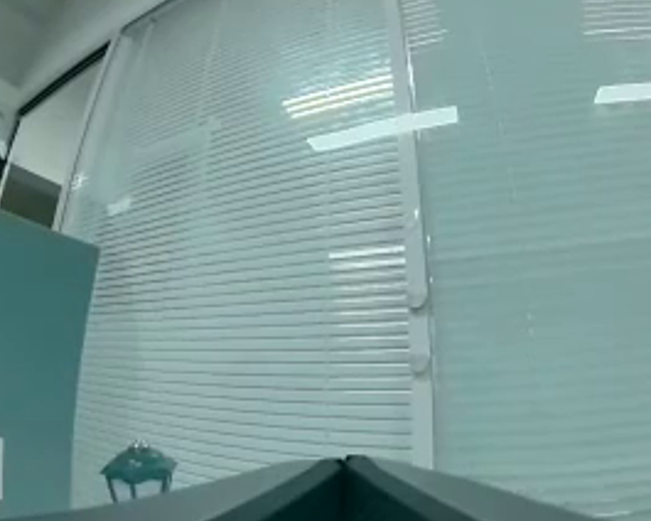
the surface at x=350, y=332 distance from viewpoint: 23.5 inches
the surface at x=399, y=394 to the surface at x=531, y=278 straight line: 10.4 inches
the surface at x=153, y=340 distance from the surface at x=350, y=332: 17.6 inches
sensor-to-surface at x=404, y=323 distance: 22.3 inches
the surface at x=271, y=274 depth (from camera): 27.0 inches
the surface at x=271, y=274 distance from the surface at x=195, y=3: 41.5 inches
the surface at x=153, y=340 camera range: 30.0 inches
